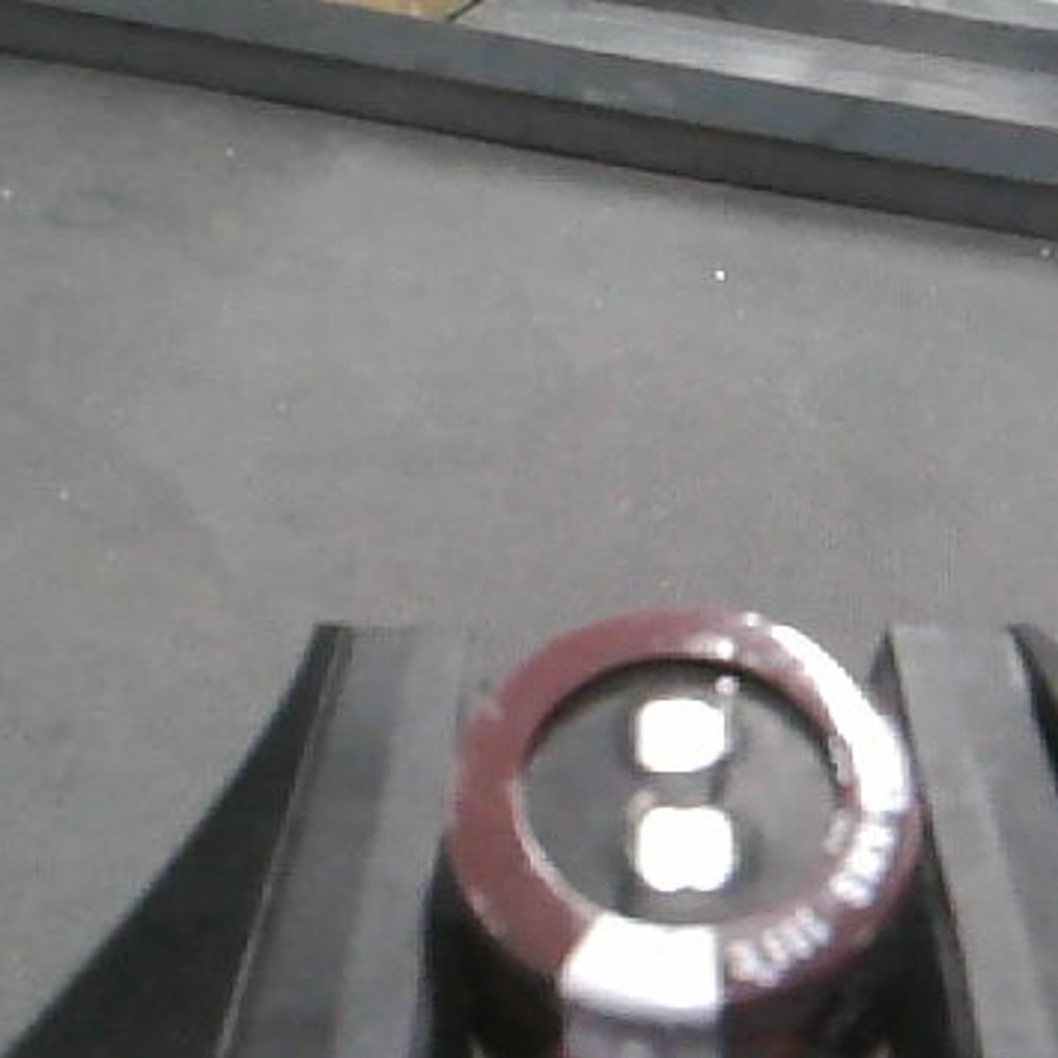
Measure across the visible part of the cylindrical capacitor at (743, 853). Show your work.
Actual size ≈ 2.7 cm
Edge pixels: (448, 853), (916, 853)
Apparent size = 916 - 448 = 468 px
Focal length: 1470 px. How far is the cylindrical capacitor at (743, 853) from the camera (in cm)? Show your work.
Depth = focal length × actual size / apparent size = 1470 × 2.7 / 468 = 8.5 cm
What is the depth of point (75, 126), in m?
0.906
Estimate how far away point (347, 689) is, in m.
0.101
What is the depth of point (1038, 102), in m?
1.102
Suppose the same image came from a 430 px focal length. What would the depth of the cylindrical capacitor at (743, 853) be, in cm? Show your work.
Depth = focal length × actual size / apparent size = 430 × 2.7 / 468 = 2.5 cm
